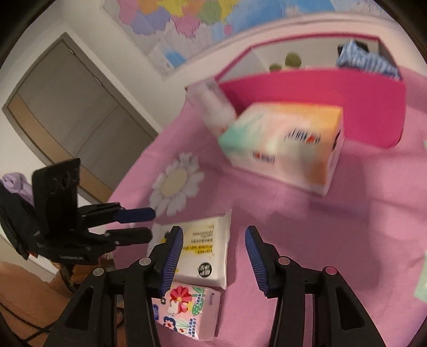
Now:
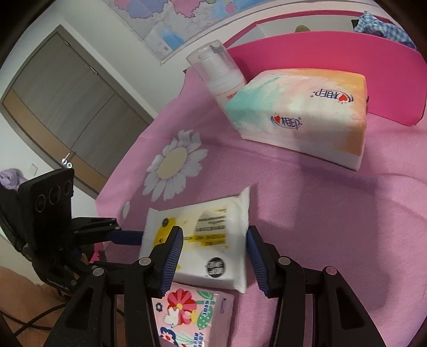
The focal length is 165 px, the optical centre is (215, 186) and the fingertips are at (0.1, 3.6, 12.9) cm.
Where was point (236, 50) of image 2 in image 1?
[228, 85]
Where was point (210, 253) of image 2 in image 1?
[201, 259]
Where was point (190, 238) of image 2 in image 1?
[186, 248]
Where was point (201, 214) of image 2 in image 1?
[195, 229]
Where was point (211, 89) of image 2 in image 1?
[206, 123]
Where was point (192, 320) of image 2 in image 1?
[188, 308]
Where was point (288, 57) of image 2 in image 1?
[274, 93]
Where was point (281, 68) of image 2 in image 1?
[268, 102]
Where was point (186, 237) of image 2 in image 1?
[183, 247]
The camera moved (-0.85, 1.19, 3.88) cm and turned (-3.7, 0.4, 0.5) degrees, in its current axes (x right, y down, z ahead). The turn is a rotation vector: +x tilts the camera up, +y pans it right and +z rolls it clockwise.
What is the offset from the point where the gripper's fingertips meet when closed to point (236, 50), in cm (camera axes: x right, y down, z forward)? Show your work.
Same point in image 1: (228, 85)
Lens distortion: too large to triangulate
Depth ≈ 15.0 cm
Right of the camera ≈ 2.7 cm
Down from the camera ≈ -16.9 cm
Offset = (right, down, depth) − fingertips = (2.7, -16.9, 15.0) − (0.1, 3.6, 12.9) = (2.6, -20.5, 2.1) cm
Is that point where the fingertips would close? no
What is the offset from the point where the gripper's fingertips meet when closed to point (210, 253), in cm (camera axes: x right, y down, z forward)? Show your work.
Same point in image 1: (201, 259)
Lens distortion: small
Corrected for the turn = (201, 259) rotated by (3.7, -0.4, -0.5) degrees = (201, 247)
Parallax in x = 201 − 210 = -9 px, too small to triangulate
Depth ≈ 12.2 cm
Right of the camera ≈ -0.3 cm
Down from the camera ≈ 5.3 cm
Offset = (right, down, depth) − fingertips = (-0.3, 5.3, 12.2) − (0.1, 3.6, 12.9) = (-0.4, 1.7, -0.7) cm
Is that point where the fingertips would close? maybe
